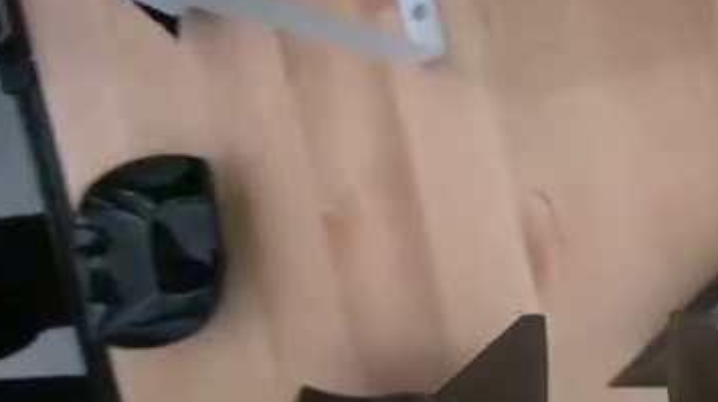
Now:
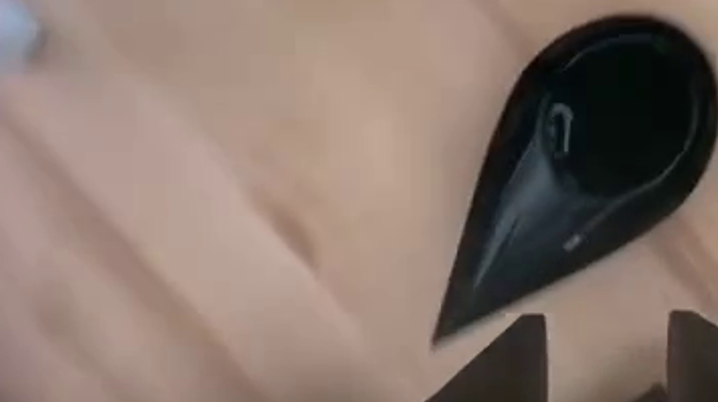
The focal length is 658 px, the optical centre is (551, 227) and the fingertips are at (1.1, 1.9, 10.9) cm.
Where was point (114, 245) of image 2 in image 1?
[407, 203]
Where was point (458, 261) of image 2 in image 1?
[653, 341]
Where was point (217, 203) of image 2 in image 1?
[495, 212]
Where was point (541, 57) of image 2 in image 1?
out of view
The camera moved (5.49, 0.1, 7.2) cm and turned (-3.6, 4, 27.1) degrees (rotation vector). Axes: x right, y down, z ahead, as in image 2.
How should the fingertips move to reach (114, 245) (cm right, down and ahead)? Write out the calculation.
In image 1: (407, 203)
Lens distortion: small
With the camera's turn undone = (407, 203) rotated by (3.6, -4, -27.1) degrees = (355, 243)
Shift in x = 355 - 114 = 241 px
Pixels from centre = 355 - 551 = -196 px
Depth = (focal length * move right - pixels from centre * move ahead) / shift = (658 * 5.49 - (-196) * 7.2) / 241 = (3612.42 - (-1411.2)) / 241 = 5023.62 / 241 = 20.8 cm
Right of the camera: about -14.0 cm
Down from the camera: about 0.6 cm
Offset = (right, down, depth) - fingertips = (-14.0, 0.6, 20.8) - (1.1, 1.9, 10.9) = (-15.1, -1.3, 9.9) cm
If I closed now, would that point be between the fingertips? no
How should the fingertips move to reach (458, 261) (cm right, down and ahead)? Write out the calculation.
In image 1: (653, 341)
Lens distortion: small
With the camera's turn undone = (653, 341) rotated by (3.6, -4, -27.1) degrees = (638, 252)
Shift in x = 638 - 458 = 180 px
Pixels from centre = 638 - 551 = 87 px
Depth = (focal length * move right - pixels from centre * move ahead) / shift = (658 * 5.49 - 87 * 7.2) / 180 = (3612.42 - 626.4) / 180 = 2986.02 / 180 = 16.6 cm
Right of the camera = (x - centre x) * depth / focal length = (458 - 551) * 16.6 / 658 = -2.3 cm
Down from the camera = (y - centre y) * depth / focal length = (261 - 227) * 16.6 / 658 = 0.9 cm
Offset = (right, down, depth) - fingertips = (-2.3, 0.9, 16.6) - (1.1, 1.9, 10.9) = (-3.4, -1.0, 5.7) cm
If I closed now, would that point be between the fingertips? no
